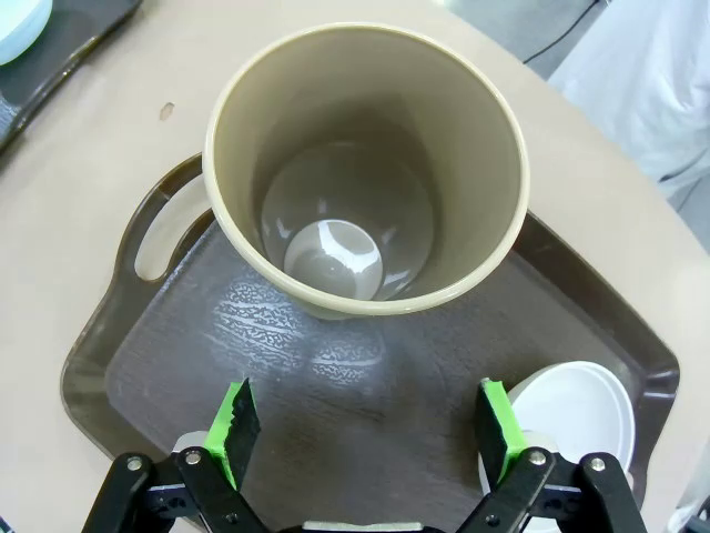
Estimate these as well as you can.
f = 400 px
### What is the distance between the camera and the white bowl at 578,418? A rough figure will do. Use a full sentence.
The white bowl at 578,418 lies at roughly 24 centimetres from the camera.

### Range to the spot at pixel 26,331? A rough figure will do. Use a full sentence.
The camera sees the spot at pixel 26,331 at a depth of 22 centimetres.

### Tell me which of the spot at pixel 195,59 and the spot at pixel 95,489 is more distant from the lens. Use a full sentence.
Of the two, the spot at pixel 195,59 and the spot at pixel 95,489, the farther is the spot at pixel 195,59.

